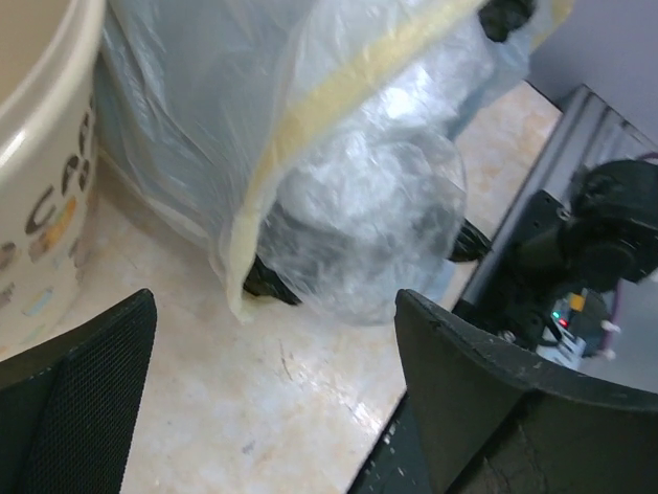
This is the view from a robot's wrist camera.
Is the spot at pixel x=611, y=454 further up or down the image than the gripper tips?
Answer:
The spot at pixel x=611, y=454 is further down in the image.
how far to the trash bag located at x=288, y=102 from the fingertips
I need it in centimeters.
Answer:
I'd put it at 6.7 centimeters.
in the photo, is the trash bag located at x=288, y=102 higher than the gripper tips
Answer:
Yes.
